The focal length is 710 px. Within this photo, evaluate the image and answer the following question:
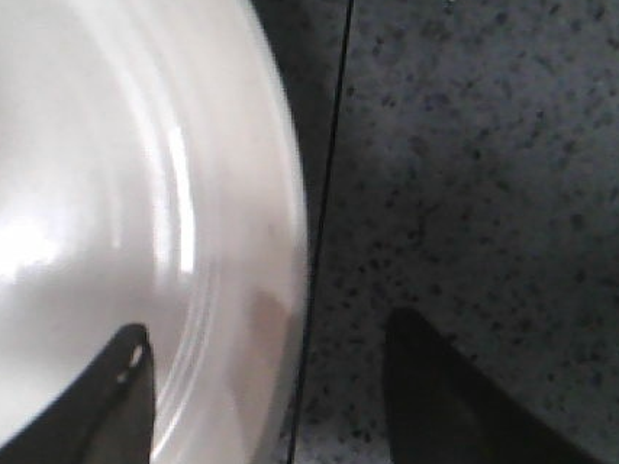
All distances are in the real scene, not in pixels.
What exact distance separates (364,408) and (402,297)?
2.6 cm

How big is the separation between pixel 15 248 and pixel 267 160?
6.0 cm

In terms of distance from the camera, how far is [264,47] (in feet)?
0.39

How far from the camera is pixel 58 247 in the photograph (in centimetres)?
14.7

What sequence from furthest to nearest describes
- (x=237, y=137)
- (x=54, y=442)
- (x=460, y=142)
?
1. (x=460, y=142)
2. (x=237, y=137)
3. (x=54, y=442)

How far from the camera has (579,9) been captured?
0.487 ft

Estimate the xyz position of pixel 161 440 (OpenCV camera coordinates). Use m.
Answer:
(-0.030, 0.042, 0.147)

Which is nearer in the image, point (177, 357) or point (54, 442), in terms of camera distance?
point (54, 442)

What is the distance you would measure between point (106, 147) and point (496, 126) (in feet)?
0.27

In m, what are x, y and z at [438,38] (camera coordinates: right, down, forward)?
(0.027, -0.040, 0.148)

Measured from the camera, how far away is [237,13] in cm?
11.8

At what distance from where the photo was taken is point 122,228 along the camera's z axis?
14.6 centimetres

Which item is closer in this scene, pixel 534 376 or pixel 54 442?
pixel 54 442

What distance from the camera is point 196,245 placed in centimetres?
14.4

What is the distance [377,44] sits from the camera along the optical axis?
147 mm

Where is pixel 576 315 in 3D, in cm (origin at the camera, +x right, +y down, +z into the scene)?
(5.7, 1.7, 15.9)

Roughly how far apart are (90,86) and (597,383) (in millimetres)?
124

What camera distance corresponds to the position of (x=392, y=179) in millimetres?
152

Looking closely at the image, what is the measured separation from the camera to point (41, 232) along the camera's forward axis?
0.481ft

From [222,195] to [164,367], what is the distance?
0.04m

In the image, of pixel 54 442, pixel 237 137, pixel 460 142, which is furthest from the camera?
pixel 460 142

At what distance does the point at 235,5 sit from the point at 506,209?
0.241 feet

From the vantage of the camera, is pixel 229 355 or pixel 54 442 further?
pixel 229 355
